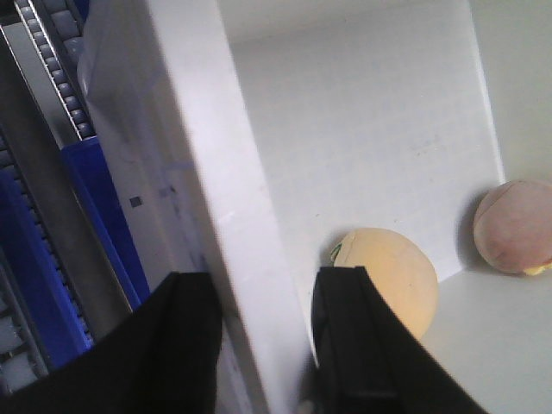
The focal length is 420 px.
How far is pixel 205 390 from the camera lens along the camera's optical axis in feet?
0.252

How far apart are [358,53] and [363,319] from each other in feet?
1.038

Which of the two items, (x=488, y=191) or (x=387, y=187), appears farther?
(x=488, y=191)

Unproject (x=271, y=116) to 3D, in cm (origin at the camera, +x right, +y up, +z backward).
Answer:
(0.4, 5.5, -32.9)

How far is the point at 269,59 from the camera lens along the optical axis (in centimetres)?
32.7

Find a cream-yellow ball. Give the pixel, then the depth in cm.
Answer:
(393, 276), 32.6 cm

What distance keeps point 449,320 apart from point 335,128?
178 mm

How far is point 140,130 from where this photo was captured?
16.4 cm

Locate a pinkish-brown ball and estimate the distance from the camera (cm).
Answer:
(514,226), 38.0 cm

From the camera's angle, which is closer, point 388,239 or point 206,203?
point 206,203

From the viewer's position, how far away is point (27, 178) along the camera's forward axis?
370 millimetres

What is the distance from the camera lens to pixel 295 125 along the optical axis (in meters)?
0.339

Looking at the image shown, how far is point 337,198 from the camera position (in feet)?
1.158

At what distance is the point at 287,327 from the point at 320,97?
27.3 centimetres

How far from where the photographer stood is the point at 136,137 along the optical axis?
0.573ft

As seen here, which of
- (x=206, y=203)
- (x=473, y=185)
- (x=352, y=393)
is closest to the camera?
(x=352, y=393)

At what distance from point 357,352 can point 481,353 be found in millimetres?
267

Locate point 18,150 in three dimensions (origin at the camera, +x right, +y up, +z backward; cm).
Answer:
(-21.9, 3.3, -37.7)

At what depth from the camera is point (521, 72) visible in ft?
1.302
